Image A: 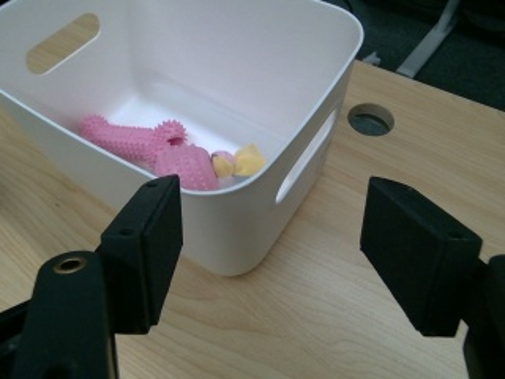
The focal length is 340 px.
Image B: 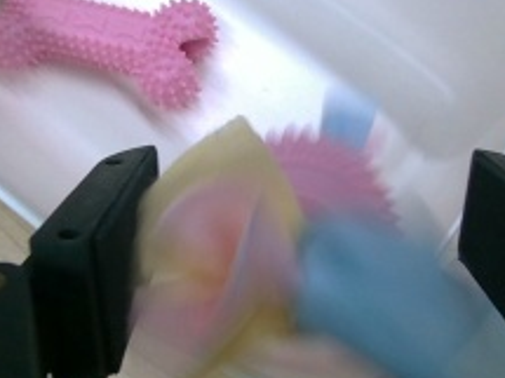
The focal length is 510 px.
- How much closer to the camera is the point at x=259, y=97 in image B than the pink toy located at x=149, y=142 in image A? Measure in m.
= 0.063
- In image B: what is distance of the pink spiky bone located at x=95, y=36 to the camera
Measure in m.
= 0.249
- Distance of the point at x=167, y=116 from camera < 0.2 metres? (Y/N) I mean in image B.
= N
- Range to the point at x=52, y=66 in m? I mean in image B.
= 0.269
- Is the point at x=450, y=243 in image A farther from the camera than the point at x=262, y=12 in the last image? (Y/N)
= N
